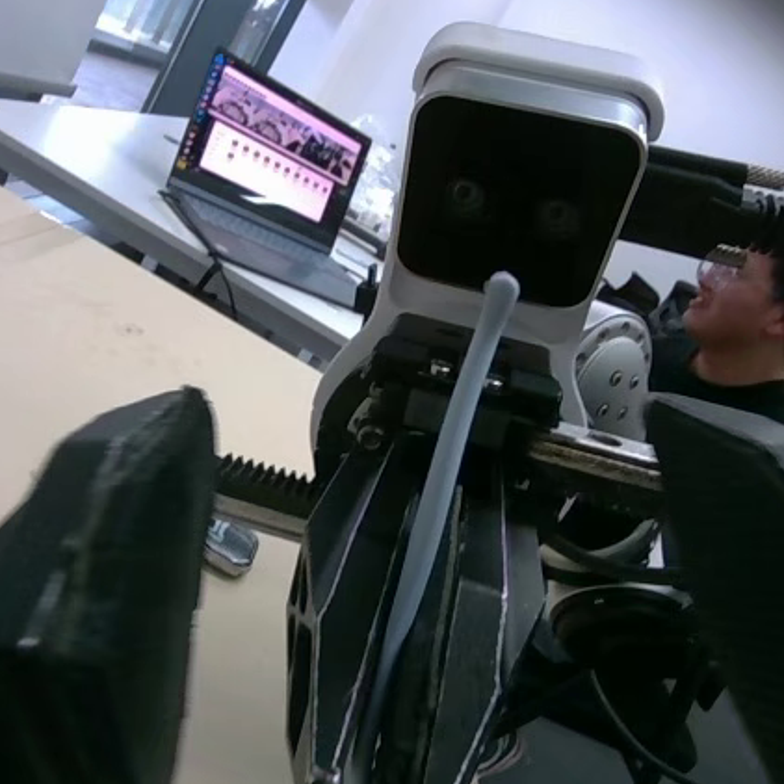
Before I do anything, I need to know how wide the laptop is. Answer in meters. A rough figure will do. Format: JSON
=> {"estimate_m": 0.3}
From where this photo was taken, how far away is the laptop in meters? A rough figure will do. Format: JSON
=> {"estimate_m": 1.2}
